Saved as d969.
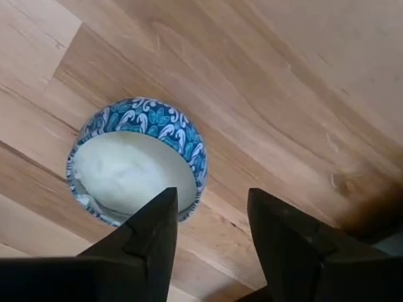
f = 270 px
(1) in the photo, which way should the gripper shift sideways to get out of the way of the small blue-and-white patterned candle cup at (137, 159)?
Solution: right
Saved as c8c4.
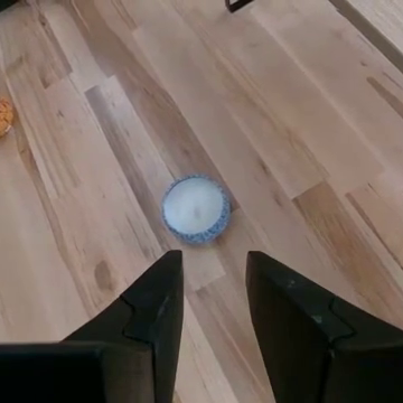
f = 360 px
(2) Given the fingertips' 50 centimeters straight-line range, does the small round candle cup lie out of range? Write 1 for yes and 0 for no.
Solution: 0
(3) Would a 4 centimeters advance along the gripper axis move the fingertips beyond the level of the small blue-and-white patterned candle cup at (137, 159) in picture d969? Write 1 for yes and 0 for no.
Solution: 1
